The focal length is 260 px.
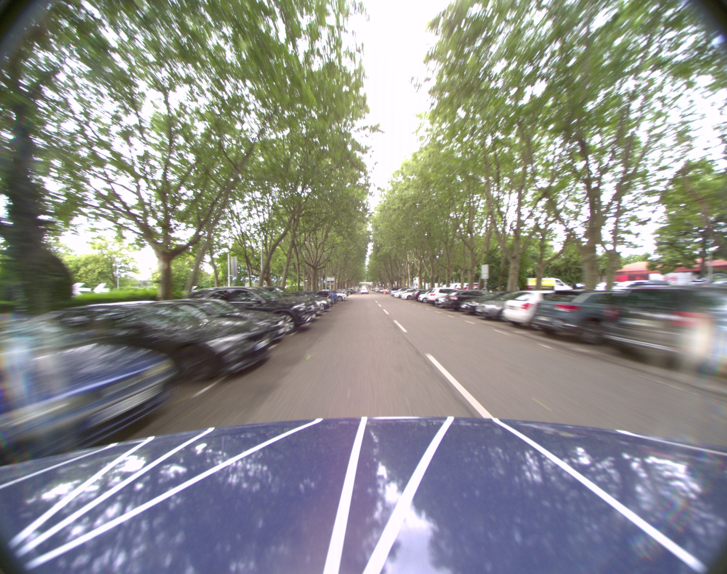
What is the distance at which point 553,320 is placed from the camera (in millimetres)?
7538

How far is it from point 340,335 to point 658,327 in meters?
7.87

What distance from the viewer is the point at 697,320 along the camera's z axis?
4.62 m

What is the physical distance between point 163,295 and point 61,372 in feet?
63.7

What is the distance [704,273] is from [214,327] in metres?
48.2

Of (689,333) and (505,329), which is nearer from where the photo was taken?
(689,333)

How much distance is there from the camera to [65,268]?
13900mm

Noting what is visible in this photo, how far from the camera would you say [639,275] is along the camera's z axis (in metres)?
37.9

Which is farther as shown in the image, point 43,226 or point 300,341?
point 43,226

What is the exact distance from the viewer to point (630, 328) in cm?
542

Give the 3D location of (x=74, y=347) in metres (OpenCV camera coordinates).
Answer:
(-4.00, 0.79, 3.52)

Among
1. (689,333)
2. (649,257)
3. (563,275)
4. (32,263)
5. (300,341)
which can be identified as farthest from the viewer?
(563,275)

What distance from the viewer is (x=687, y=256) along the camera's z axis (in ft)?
100

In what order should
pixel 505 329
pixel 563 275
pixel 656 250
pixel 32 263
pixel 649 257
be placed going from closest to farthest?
pixel 505 329, pixel 32 263, pixel 656 250, pixel 649 257, pixel 563 275

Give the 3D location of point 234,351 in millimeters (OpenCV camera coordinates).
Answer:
(-2308, 1096, 4535)

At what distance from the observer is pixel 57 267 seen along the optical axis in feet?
44.3

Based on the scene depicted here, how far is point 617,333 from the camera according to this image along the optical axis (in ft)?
18.7

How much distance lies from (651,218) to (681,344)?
2159 centimetres

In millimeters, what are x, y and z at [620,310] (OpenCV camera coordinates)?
(5748, 476, 5746)

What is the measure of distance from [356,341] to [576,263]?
53.3 meters

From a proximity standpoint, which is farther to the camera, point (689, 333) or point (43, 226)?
point (43, 226)

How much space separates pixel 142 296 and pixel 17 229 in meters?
8.57

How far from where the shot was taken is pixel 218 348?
172 inches
